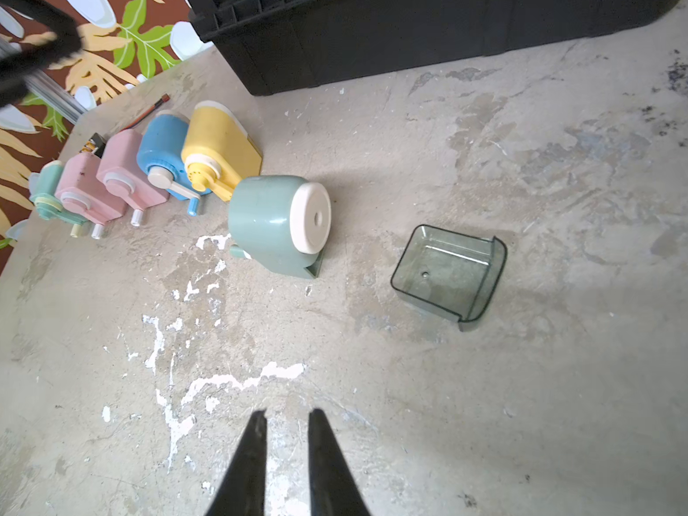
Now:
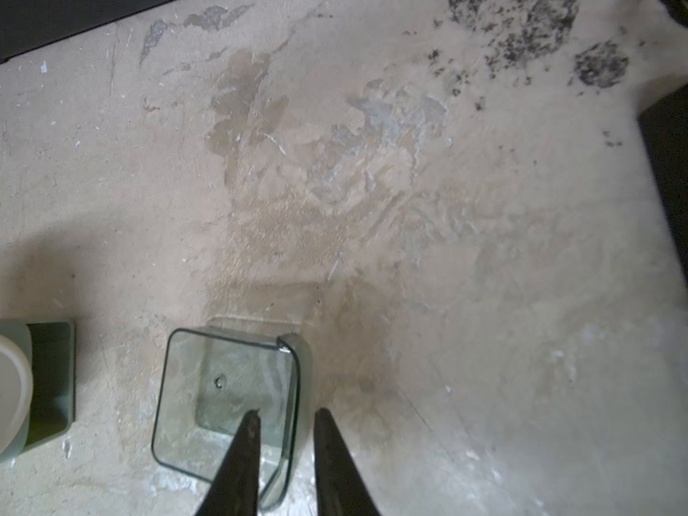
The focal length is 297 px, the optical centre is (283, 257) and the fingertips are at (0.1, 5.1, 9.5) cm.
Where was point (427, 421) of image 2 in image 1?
[588, 330]
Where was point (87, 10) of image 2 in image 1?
[382, 63]
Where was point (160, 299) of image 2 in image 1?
[392, 222]
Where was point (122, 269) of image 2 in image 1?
[369, 202]
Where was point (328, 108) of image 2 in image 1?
[547, 132]
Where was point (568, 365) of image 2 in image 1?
out of view
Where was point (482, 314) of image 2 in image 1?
[654, 274]
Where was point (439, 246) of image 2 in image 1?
[625, 226]
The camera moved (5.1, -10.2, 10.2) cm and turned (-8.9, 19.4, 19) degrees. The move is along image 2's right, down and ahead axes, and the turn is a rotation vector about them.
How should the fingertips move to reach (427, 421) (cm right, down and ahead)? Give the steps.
Match in image 1: (588, 330)
Lens distortion: small
Without the rotation = (588, 330) rotated by (8.9, -19.4, -19) degrees = (429, 207)
Parallax in y = 207 - 421 = -214 px
Pixels from centre = 207 - 257 = -50 px
Depth = (focal length · move down - pixels from centre · move ahead) / parallax = (297 · (-10.2) - (-50) · 10.2) / (-214) = (-3029.4 - (-510)) / (-214) = -2519.4 / (-214) = 11.8 cm
Right of the camera ≈ 5.7 cm
Down from the camera ≈ 6.1 cm
Offset = (right, down, depth) - fingertips = (5.7, 6.1, 11.8) - (0.1, 5.1, 9.5) = (5.6, 1.0, 2.3) cm
Between the fingers? no
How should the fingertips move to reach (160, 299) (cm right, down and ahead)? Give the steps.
Match in image 1: (392, 222)
Lens distortion: small
Without the rotation = (392, 222) rotated by (8.9, -19.4, -19) degrees = (266, 161)
Parallax in y = 161 - 299 = -138 px
Pixels from centre = 161 - 257 = -96 px
Depth = (focal length · move down - pixels from centre · move ahead) / parallax = (297 · (-10.2) - (-96) · 10.2) / (-138) = (-3029.4 - (-979.2)) / (-138) = -2050.2 / (-138) = 14.9 cm
Right of the camera = (x - centre x) · depth / focal length = (160 - 283) · 14.9 / 297 = -6.2 cm
Down from the camera = (y - centre y) · depth / focal length = (299 - 257) · 14.9 / 297 = 2.1 cm
Offset = (right, down, depth) - fingertips = (-6.2, 2.1, 14.9) - (0.1, 5.1, 9.5) = (-6.3, -3.0, 5.4) cm
Between the fingers? no
